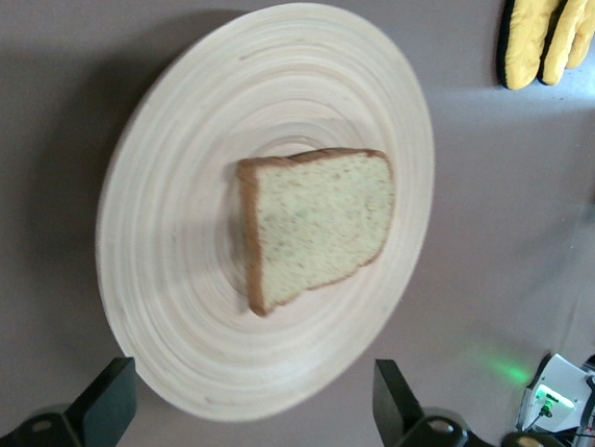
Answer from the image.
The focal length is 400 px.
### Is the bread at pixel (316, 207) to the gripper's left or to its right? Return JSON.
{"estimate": "right"}

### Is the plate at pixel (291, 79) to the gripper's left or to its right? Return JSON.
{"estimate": "right"}

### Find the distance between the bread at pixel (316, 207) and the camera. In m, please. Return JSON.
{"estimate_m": 0.312}

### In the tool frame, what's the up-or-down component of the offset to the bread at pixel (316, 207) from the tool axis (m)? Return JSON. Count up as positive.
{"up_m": 0.067}

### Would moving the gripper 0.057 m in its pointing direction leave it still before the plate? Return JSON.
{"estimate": true}

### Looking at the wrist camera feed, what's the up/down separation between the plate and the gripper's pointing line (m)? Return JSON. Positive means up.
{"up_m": 0.155}

